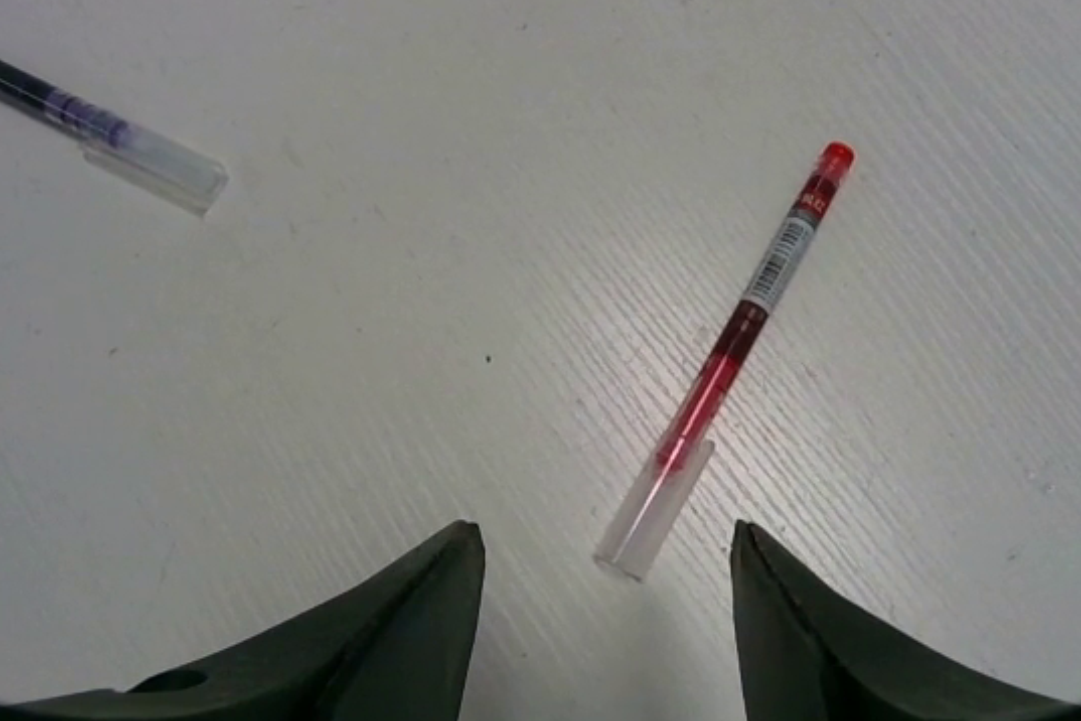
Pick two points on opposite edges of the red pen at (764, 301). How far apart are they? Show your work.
True span ≈ 14.1 cm
Opposite edges: (618, 566), (850, 147)
Apparent span = sqrt((850 - 618)^2 + (566 - 147)^2) = 479 px
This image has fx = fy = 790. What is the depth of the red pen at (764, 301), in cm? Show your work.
Distance = focal length * true span / apparent span = 790 * 14.1 / 479 = 23.3 cm
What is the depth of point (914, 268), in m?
0.235
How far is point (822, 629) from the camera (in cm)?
9.4
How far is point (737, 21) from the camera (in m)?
0.248
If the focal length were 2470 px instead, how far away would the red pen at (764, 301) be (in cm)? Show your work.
Distance = focal length * true span / apparent span = 2470 * 14.1 / 479 = 72.7 cm
